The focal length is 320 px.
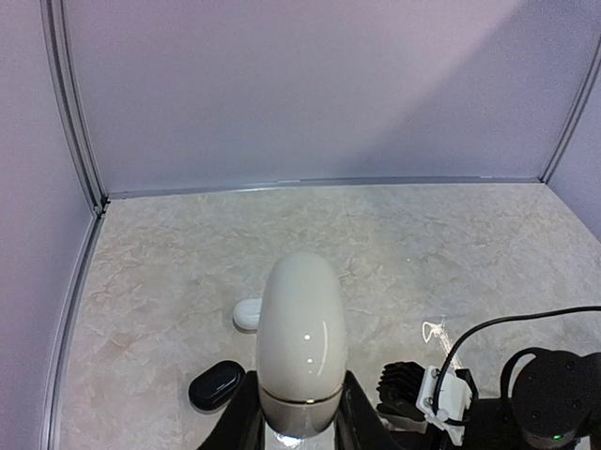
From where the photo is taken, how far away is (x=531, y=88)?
578 mm

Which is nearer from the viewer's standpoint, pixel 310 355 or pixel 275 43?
pixel 310 355

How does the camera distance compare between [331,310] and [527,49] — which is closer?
[331,310]

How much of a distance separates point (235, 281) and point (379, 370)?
220 mm

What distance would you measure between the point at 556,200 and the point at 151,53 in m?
1.002

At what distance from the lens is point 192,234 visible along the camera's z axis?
0.479 meters

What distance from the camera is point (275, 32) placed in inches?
17.09

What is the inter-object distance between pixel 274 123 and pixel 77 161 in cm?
36.3

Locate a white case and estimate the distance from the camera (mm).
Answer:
(301, 328), 74 mm

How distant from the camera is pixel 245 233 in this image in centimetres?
49.2

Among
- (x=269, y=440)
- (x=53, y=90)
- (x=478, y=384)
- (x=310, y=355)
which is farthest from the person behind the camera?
(x=53, y=90)

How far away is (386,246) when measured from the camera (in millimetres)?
500

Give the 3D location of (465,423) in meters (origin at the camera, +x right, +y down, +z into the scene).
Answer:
(0.140, 0.169, 0.205)

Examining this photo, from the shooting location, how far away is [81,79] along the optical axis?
1.315ft

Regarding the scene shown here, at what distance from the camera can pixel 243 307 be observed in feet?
1.207

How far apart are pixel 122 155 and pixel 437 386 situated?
1.893ft

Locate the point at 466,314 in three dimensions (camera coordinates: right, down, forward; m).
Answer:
(0.243, 0.135, 0.406)

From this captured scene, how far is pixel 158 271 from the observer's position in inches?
16.52
